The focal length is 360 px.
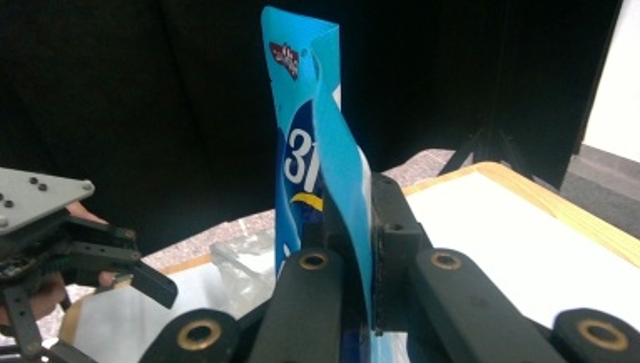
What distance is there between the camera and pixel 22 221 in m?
0.206

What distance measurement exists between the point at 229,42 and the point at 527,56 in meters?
0.942

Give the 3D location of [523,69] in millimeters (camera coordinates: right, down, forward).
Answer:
(684, -376, 1199)

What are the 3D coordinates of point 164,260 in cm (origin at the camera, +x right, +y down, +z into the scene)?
(-50.8, 25.7, 119.6)

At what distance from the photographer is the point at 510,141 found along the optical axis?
4.271ft

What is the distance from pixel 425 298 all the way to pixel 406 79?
4.316 feet

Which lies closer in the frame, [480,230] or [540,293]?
[540,293]

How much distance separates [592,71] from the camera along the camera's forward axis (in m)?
1.044

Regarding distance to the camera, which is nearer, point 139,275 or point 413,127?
point 139,275

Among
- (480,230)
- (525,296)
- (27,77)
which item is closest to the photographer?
(525,296)

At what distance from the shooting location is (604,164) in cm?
153.0

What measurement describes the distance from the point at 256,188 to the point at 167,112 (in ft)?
1.239

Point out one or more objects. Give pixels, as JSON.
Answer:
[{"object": "pouch", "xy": [321, 149]}]

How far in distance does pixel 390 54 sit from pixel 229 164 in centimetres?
64.6

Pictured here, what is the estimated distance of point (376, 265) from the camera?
78 mm

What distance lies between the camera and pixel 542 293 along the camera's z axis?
0.319 m

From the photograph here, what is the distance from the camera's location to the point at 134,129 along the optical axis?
101.9cm

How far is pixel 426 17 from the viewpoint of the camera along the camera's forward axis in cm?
120.6
